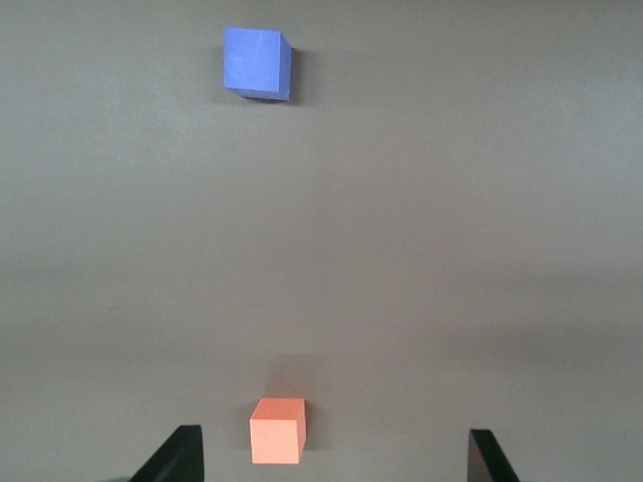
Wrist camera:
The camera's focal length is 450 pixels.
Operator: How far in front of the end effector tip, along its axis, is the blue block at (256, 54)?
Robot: Estimated 34.5 cm.
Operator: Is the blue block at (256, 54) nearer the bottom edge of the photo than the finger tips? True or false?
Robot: False.
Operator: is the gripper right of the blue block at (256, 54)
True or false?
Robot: true
